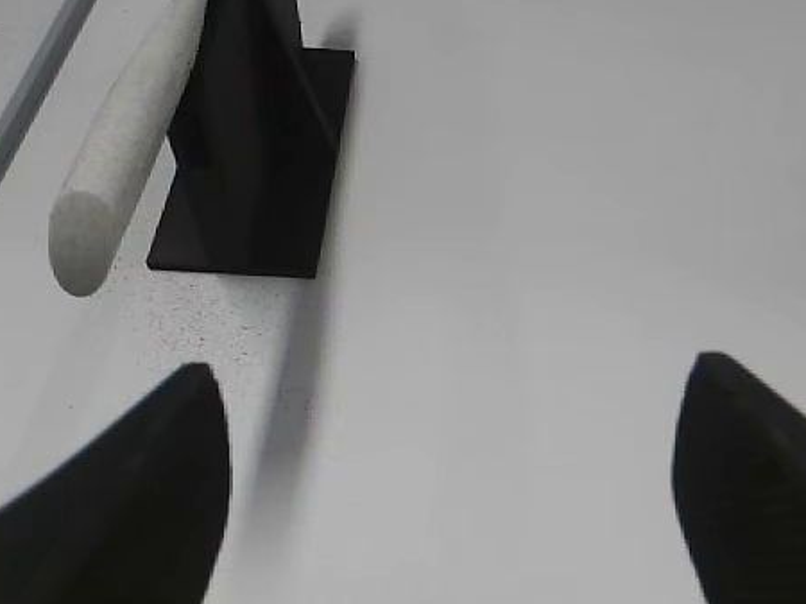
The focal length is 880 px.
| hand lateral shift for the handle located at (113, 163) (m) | left 0.097 |
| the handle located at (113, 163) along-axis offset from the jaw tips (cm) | 14.6 |
